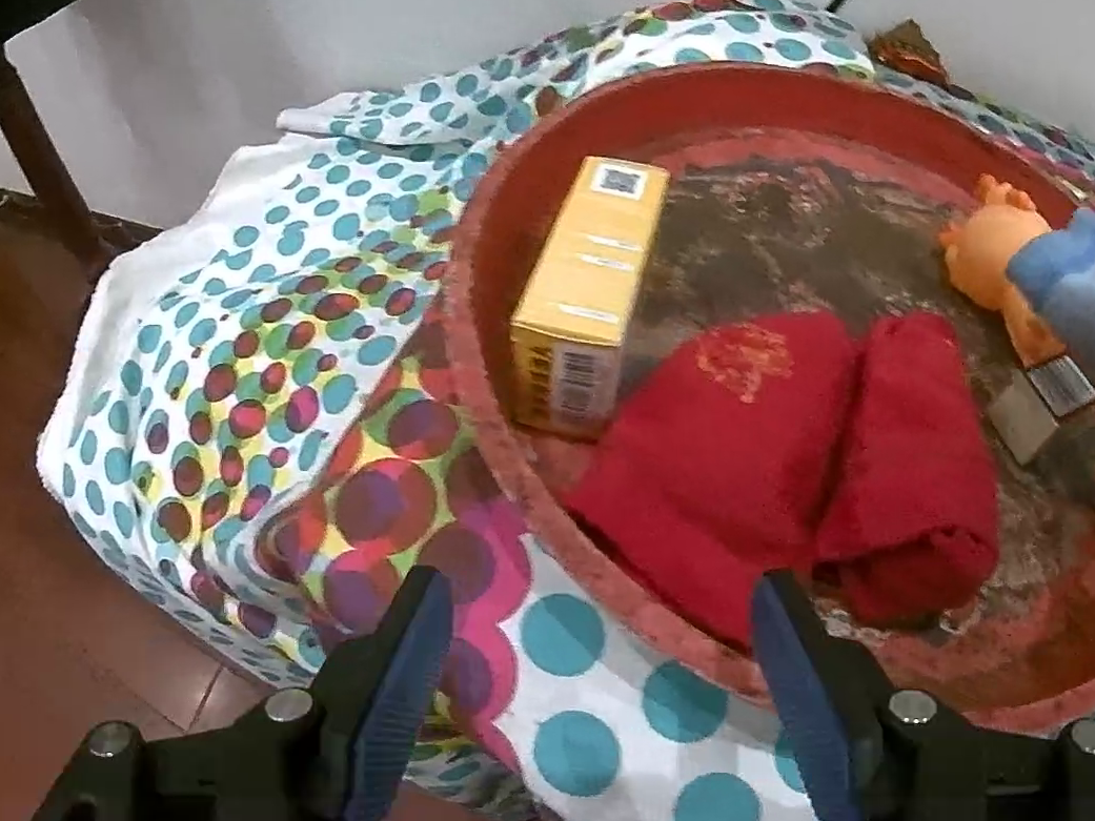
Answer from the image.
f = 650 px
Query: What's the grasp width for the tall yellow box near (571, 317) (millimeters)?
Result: 30 mm
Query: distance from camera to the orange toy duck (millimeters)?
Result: 234 mm
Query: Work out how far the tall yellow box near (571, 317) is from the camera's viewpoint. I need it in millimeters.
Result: 174 mm
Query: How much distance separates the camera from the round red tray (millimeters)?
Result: 298 mm
